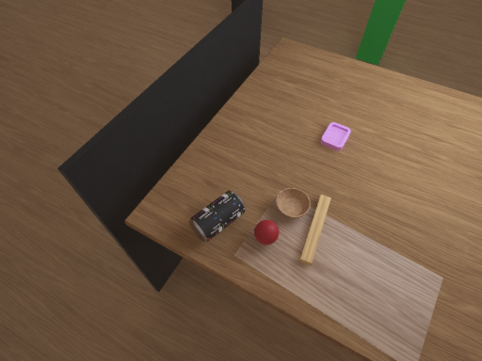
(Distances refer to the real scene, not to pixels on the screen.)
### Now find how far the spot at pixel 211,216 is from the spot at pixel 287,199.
207 mm.

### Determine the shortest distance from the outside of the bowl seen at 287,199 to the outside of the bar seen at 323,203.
17 mm.

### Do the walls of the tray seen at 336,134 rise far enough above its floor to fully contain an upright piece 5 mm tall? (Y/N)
Y.

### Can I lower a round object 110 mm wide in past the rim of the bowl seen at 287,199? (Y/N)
N.

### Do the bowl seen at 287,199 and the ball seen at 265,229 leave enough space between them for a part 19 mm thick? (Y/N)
Y.

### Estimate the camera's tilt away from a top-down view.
35°.

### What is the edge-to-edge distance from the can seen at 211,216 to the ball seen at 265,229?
44 mm.

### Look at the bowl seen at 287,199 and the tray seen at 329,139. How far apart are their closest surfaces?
193 mm.

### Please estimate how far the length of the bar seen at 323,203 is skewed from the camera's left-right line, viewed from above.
67°.

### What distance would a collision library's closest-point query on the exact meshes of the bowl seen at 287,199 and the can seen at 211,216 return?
77 mm.

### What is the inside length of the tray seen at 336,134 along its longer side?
70 mm.

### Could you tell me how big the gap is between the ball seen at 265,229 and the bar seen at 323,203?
62 mm.

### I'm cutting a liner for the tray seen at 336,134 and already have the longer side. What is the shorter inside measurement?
47 mm.

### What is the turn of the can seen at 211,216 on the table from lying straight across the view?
42°.

